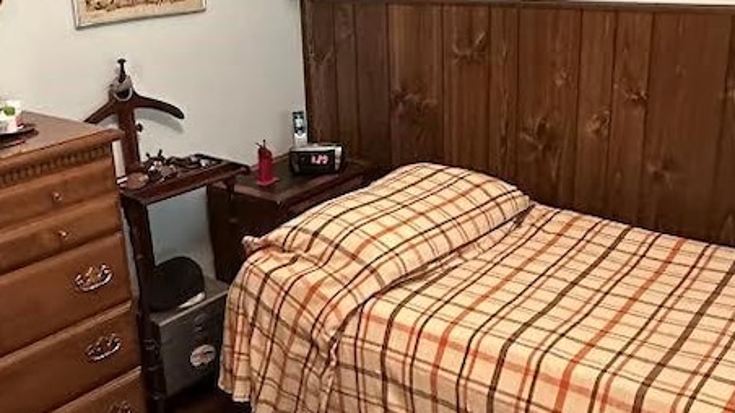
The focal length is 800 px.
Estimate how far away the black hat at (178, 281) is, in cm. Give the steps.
Edges: (177, 255), (177, 309)
Real size: about 17.0 cm
Size in pixels = 309 - 255 = 54 px
Distance from the camera = focal length * real size / size in pixels = 800 * 17.0 / 54 = 251.9 cm
